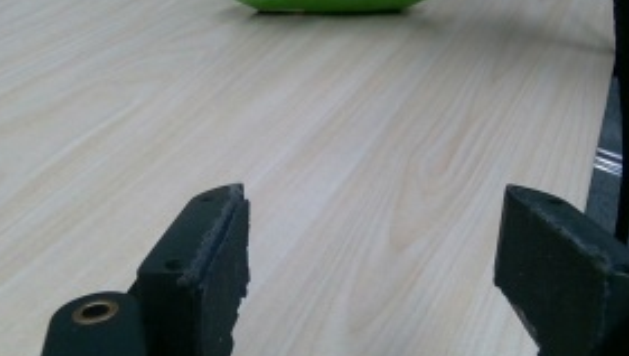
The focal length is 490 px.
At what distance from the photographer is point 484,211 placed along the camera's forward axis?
22.1 cm

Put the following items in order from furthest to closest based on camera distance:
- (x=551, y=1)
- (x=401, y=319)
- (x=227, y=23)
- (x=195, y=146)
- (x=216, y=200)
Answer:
(x=551, y=1), (x=227, y=23), (x=195, y=146), (x=401, y=319), (x=216, y=200)

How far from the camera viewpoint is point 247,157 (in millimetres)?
237

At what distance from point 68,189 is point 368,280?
0.137 metres

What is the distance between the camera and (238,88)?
279 millimetres

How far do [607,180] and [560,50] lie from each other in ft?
3.001

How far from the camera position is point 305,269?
19.2 centimetres

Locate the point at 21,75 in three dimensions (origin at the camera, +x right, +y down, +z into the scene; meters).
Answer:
(-0.163, -0.057, 0.275)

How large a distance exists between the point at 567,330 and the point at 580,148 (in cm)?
21.2

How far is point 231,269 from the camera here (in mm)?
88

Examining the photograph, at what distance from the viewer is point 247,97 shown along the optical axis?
27.2 centimetres

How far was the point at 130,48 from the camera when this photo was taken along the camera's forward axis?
30.3 cm

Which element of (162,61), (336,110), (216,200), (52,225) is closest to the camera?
(216,200)

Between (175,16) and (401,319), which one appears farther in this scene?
(175,16)

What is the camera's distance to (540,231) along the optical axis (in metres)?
0.086

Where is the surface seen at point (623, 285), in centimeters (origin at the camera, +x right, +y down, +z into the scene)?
(4.4, 1.5, 6.8)

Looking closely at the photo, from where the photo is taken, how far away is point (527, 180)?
238mm

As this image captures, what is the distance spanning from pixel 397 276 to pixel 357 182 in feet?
0.179

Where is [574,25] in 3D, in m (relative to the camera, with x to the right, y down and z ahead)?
(0.200, -0.117, 0.368)

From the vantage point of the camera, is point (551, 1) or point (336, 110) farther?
point (551, 1)

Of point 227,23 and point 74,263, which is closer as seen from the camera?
point 74,263

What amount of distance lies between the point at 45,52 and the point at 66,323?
0.276m

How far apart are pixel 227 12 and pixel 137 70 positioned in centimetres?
8.9
